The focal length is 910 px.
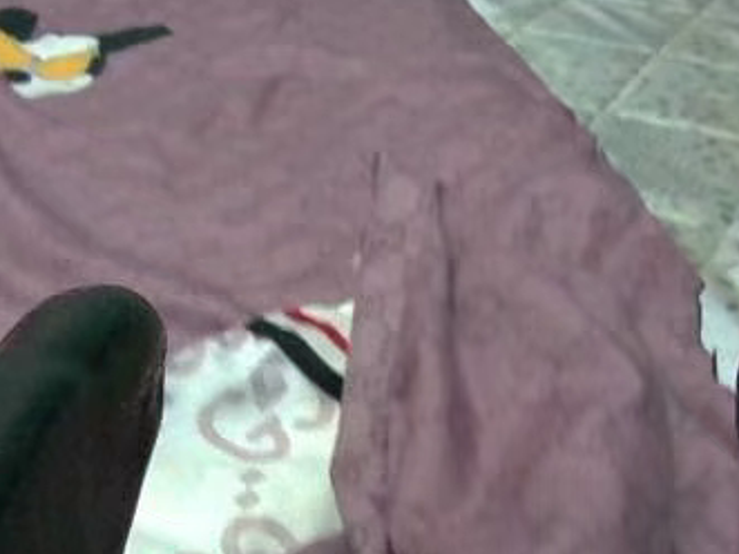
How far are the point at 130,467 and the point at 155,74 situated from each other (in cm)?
46.2

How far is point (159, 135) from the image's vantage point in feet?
1.52

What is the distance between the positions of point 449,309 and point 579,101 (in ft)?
1.09

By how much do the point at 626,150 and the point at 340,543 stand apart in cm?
35.8

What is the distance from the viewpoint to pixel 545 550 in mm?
191

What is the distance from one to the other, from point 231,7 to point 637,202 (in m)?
0.33

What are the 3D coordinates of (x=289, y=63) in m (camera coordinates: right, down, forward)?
(-0.047, -0.124, 0.533)

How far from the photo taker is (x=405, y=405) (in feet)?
0.76

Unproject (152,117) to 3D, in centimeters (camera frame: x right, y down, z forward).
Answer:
(-11.4, -8.3, 48.0)

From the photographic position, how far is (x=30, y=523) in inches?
2.63

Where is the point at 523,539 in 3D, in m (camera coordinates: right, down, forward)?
(0.033, 0.057, 0.195)

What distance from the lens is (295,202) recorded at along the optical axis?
0.41 metres

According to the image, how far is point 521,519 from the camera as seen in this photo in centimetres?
20.0

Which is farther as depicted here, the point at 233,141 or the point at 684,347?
the point at 233,141

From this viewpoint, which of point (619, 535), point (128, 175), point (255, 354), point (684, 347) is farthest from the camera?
point (128, 175)

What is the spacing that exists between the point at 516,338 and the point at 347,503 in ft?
0.22

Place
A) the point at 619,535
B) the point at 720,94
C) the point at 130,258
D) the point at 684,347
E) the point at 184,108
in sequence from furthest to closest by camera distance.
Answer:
the point at 720,94 → the point at 184,108 → the point at 130,258 → the point at 684,347 → the point at 619,535

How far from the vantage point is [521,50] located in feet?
2.01

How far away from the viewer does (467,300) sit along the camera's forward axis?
25.6 cm

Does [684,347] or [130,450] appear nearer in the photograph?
[130,450]

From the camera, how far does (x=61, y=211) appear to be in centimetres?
40.0

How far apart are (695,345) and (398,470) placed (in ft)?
0.51

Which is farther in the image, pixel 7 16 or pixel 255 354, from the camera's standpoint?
pixel 7 16
